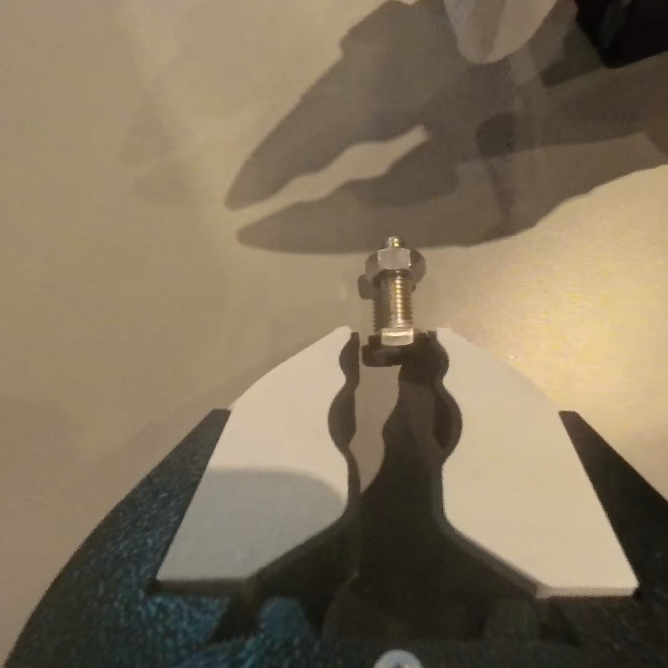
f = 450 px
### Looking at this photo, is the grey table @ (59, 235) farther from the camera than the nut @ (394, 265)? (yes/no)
yes

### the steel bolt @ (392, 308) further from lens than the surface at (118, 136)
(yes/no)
no

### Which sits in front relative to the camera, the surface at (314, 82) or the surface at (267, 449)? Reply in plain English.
The surface at (267, 449) is in front.

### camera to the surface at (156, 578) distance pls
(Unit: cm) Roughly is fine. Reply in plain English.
Looks like 6 centimeters.

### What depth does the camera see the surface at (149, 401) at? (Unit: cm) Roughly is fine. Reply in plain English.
Close to 16 centimeters.

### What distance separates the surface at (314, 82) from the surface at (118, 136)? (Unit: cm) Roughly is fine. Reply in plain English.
About 7 centimeters apart.

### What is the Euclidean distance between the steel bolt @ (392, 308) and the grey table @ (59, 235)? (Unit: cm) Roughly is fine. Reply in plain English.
They're about 12 centimeters apart.

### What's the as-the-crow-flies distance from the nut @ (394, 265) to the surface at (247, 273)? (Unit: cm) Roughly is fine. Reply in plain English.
5 centimeters

